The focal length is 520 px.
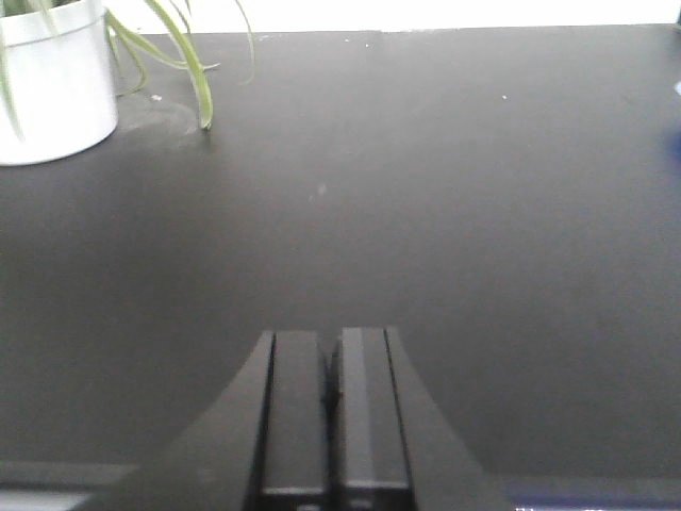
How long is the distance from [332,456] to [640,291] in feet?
1.00

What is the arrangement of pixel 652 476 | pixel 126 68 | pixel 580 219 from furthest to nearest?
pixel 126 68 → pixel 580 219 → pixel 652 476

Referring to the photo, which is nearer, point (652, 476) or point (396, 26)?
point (652, 476)

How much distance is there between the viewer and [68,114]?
475 millimetres

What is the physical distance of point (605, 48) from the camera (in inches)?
27.82

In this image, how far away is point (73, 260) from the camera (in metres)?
0.37

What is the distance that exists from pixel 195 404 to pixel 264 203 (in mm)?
188

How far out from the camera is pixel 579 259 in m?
0.35

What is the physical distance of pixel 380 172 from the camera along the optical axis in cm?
45.4

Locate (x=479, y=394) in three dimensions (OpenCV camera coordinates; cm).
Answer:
(7.5, 8.0, 26.8)

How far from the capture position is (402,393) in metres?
0.09

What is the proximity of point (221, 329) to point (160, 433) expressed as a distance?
0.229 feet

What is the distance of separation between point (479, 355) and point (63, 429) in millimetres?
217

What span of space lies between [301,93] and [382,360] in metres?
0.55

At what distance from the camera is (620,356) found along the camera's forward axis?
0.28 m

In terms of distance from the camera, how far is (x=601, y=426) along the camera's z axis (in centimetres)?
25.2

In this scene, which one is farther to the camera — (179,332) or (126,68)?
(126,68)

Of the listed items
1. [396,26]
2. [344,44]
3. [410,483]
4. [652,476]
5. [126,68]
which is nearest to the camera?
[410,483]

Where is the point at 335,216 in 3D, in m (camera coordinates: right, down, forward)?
(0.003, -0.015, 0.401)

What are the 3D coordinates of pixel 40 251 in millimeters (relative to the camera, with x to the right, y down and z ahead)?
(-209, 11, 377)

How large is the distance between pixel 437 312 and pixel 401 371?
0.22 m

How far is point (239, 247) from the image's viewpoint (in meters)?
0.38
